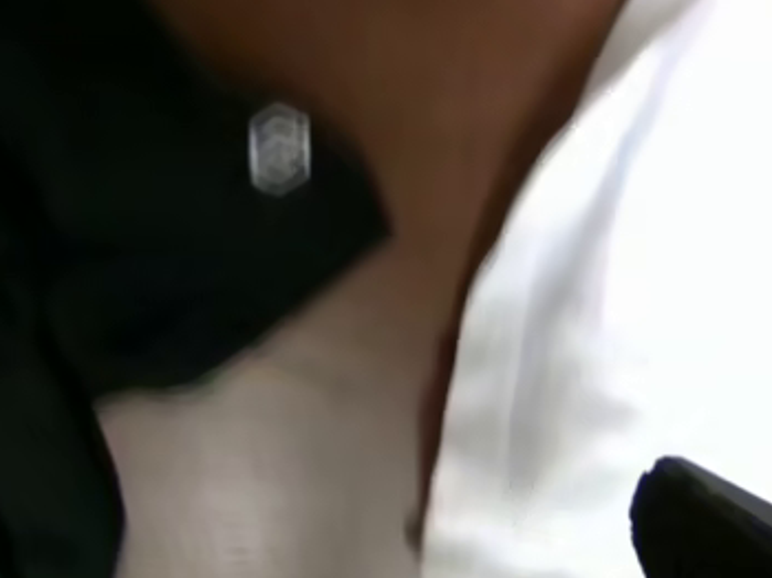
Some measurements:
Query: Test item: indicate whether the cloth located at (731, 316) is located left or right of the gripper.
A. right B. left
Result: A. right
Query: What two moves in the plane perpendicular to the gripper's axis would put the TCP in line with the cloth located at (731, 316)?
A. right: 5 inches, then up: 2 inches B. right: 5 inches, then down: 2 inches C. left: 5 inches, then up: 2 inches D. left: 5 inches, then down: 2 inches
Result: B. right: 5 inches, then down: 2 inches
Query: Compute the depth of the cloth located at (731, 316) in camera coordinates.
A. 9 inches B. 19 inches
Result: A. 9 inches
